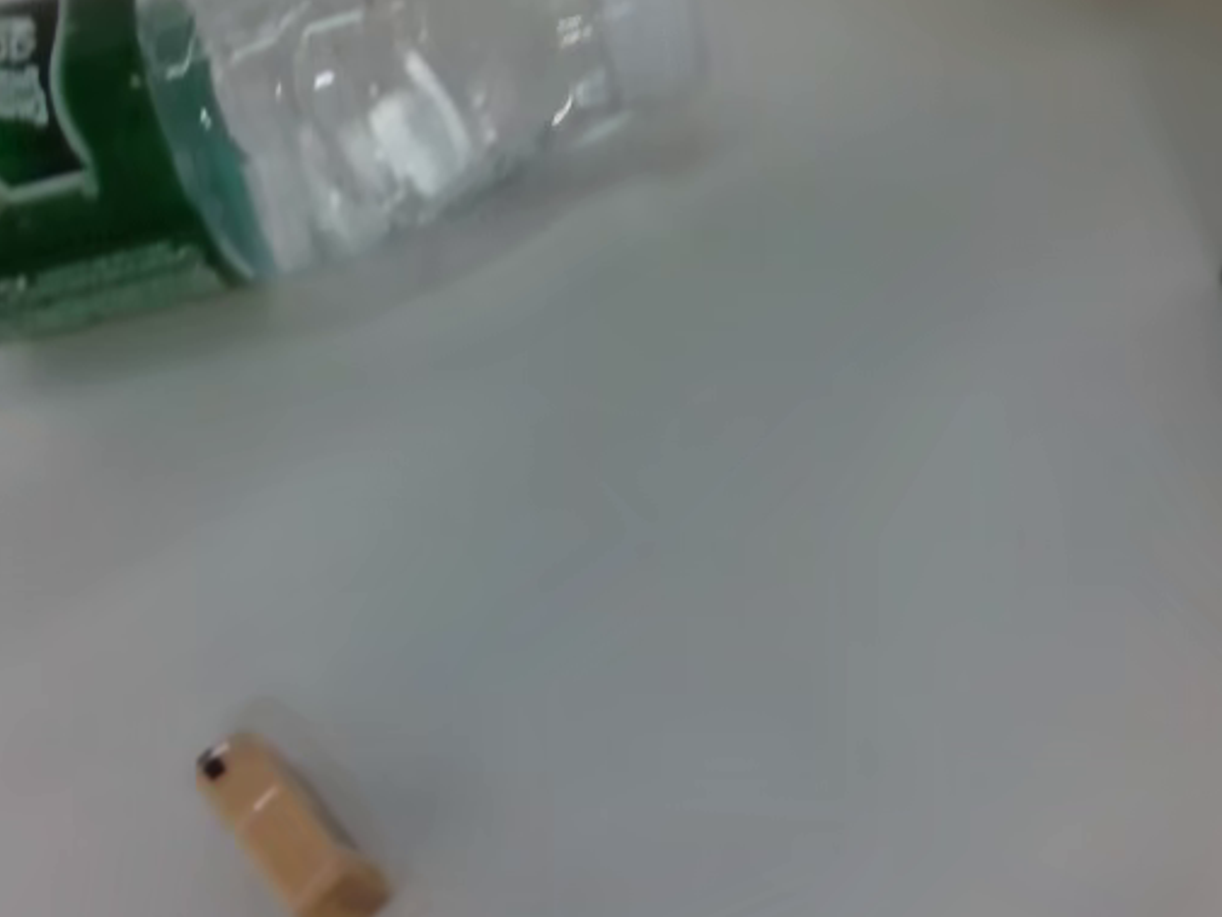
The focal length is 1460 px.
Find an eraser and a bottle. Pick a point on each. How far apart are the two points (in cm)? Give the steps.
Eraser: at (294, 835), depth ~ 23.0 cm
Bottle: at (277, 102), depth ~ 26.2 cm
Difference in the image plane ~ 12.4 cm
Depth difference = 26.2 - 23.0 = 3.2 cm
Distance = sqrt(difference in the image plane**2 + depth difference**2) = sqrt(12.4**2 + 3.2**2) = 12.8 cm
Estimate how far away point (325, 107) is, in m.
0.265
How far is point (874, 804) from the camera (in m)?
0.239
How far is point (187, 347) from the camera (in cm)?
29.8
